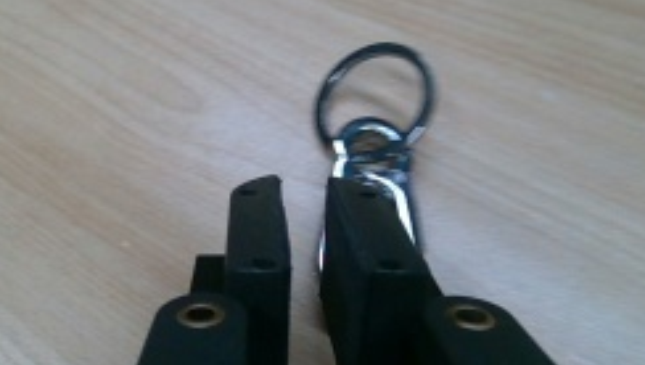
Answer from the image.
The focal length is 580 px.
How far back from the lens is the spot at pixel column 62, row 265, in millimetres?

Depth: 126 mm.

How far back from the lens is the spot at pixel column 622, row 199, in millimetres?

Depth: 134 mm.

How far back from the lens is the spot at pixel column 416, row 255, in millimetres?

Depth: 81 mm.

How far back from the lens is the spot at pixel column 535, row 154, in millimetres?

Depth: 140 mm.

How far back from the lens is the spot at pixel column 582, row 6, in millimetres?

Depth: 163 mm.

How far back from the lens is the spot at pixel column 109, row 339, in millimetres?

Depth: 117 mm.

